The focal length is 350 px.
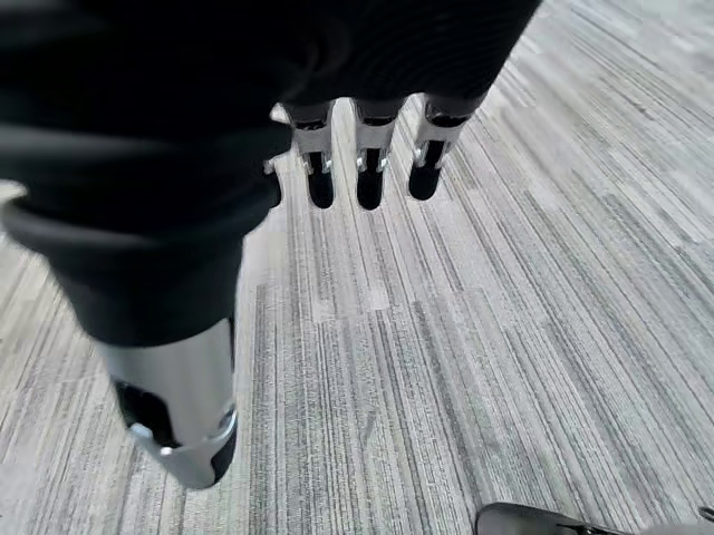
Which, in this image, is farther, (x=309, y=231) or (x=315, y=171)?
(x=309, y=231)

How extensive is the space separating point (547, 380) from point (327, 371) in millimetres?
335

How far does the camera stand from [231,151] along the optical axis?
0.164ft

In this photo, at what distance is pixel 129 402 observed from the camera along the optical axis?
0.067m

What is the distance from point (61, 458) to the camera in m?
0.555

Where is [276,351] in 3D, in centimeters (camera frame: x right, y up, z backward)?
(-11.3, -11.9, -62.0)

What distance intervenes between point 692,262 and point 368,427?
1.993ft

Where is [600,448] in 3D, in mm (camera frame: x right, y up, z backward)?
(351, -222, -475)

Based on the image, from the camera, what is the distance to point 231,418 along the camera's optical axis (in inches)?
3.11

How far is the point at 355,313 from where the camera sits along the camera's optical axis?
2.071 feet

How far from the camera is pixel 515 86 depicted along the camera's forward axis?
0.878 meters

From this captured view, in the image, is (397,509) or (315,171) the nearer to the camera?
(315,171)

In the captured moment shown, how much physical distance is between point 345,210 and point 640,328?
56.0 cm

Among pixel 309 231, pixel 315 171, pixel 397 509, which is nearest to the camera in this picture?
pixel 315 171

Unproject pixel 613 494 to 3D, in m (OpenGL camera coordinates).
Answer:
(0.347, -0.267, -0.446)

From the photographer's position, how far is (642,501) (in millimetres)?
436

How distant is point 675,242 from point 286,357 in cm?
70.9

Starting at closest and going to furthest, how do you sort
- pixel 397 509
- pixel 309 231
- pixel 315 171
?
pixel 315 171 < pixel 397 509 < pixel 309 231

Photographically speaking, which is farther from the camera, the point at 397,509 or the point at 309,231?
the point at 309,231

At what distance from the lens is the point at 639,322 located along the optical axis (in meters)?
0.554

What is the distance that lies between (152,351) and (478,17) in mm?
81

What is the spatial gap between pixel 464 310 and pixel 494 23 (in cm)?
58.0

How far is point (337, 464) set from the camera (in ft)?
1.665
